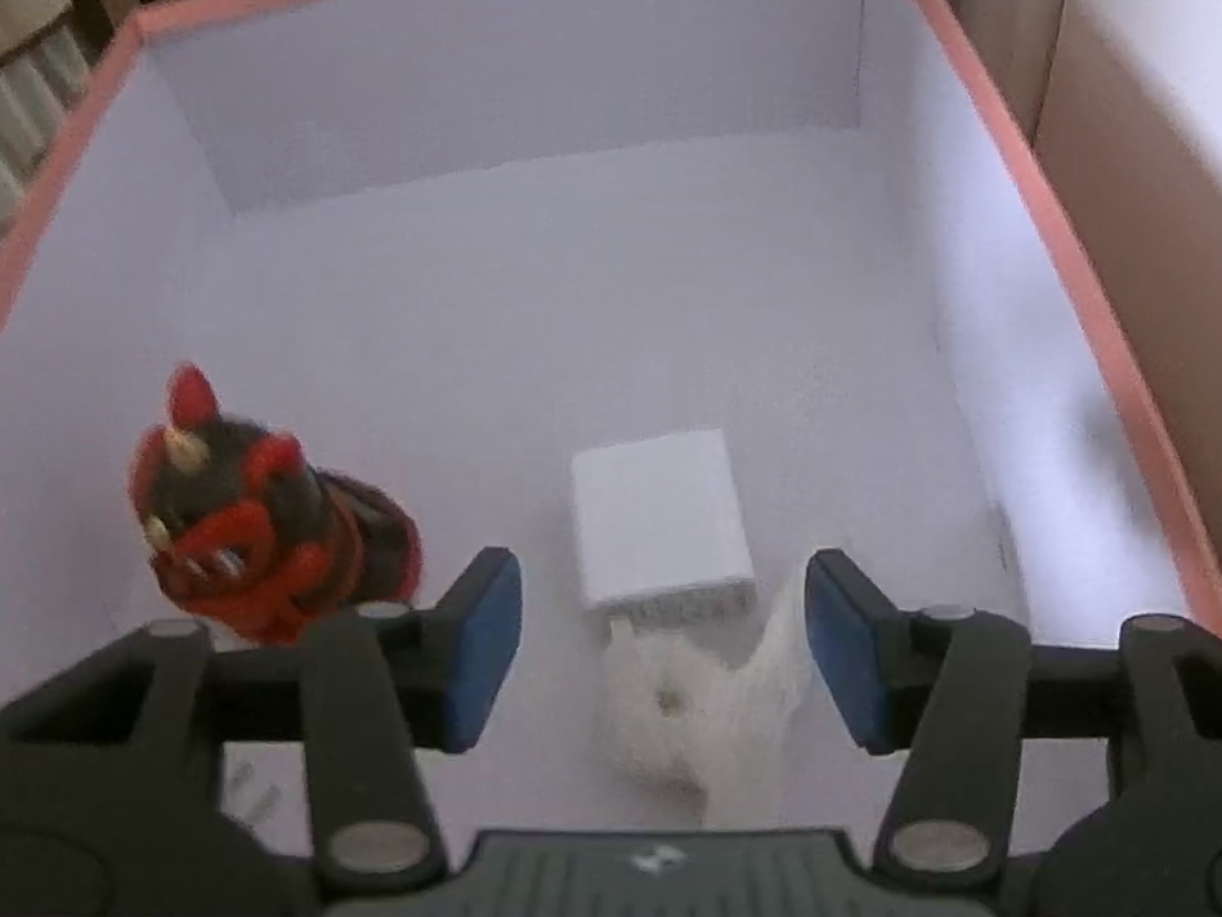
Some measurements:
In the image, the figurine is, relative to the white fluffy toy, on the left.
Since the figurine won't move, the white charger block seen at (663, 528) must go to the left in the image to meet it.
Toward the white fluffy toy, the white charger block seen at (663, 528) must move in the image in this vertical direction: down.
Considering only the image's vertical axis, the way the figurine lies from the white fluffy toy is up.
